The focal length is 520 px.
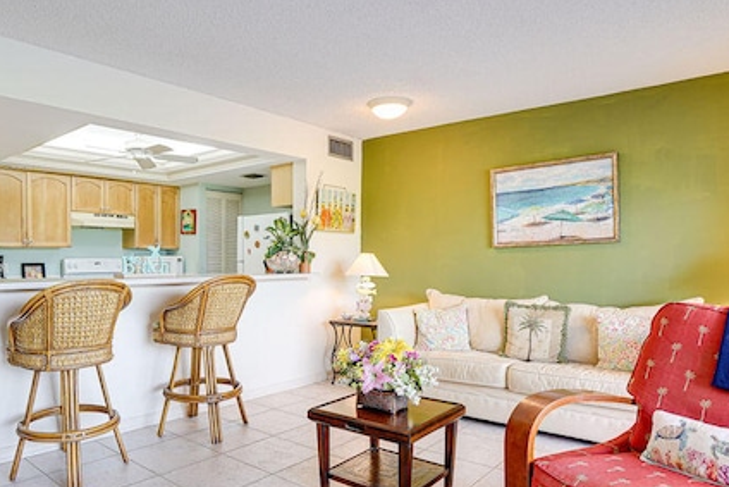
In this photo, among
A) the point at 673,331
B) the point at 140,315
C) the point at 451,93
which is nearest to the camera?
the point at 673,331

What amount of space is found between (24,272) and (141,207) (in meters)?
1.57

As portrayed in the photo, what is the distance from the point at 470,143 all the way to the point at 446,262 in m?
1.08

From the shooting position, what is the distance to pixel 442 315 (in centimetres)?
432

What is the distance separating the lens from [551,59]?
3.54m

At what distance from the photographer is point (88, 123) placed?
3.37m

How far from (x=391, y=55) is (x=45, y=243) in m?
4.45

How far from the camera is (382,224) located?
17.8 feet

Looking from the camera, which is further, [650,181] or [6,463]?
[650,181]

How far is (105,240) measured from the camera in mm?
6432

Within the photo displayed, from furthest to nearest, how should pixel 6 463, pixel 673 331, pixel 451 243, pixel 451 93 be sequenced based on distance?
1. pixel 451 243
2. pixel 451 93
3. pixel 6 463
4. pixel 673 331

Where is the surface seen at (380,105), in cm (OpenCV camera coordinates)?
(10, -104, 413)

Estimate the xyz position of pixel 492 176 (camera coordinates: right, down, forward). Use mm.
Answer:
(1071, -561, 4738)

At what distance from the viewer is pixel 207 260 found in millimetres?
6727

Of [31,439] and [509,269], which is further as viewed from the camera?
[509,269]

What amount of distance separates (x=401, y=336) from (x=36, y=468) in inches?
107

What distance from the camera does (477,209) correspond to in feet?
16.0

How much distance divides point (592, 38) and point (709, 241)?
1.72 meters

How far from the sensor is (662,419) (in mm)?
2016

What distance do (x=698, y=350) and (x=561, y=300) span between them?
7.71 ft

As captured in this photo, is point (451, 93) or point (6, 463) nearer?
point (6, 463)

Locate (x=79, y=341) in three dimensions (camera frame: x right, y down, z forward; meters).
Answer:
(-1.50, 0.52, 2.57)

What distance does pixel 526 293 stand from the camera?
461 centimetres
